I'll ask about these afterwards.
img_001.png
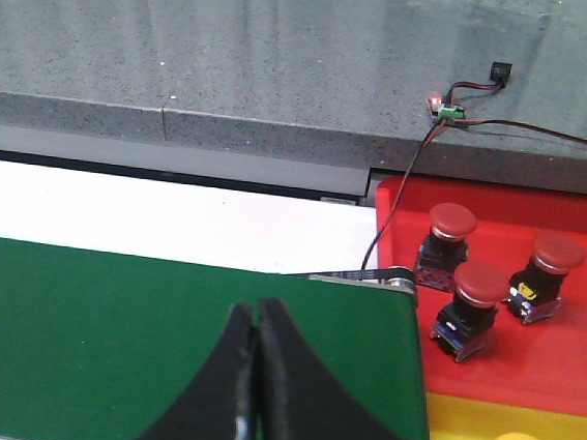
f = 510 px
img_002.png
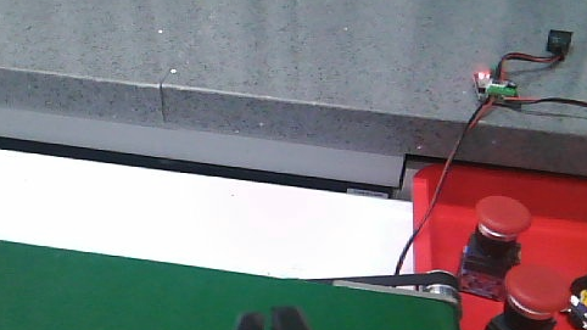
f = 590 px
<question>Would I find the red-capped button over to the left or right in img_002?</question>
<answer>Right</answer>
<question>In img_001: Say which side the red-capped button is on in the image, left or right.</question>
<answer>Right</answer>
